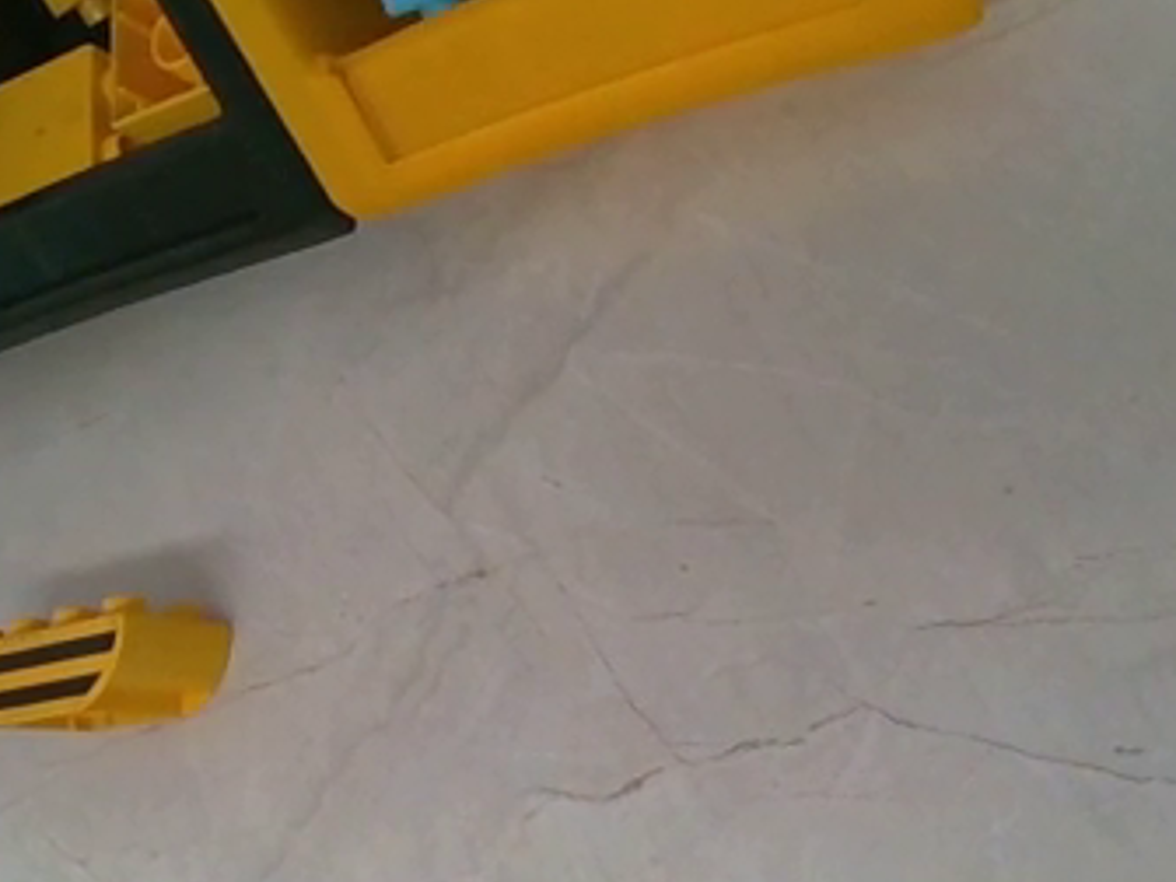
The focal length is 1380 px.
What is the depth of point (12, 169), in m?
0.306
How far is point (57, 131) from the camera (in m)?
0.300
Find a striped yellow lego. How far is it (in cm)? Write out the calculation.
Location: (117, 666)
Edges: (77, 610), (94, 728)
Apparent size = sqrt((94 - 77)**2 + (728 - 610)**2) = 119 px
True size ~ 2.6 cm
Depth = focal length * true size / apparent size = 1380 * 2.6 / 119 = 30.2 cm
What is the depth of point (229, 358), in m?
0.316
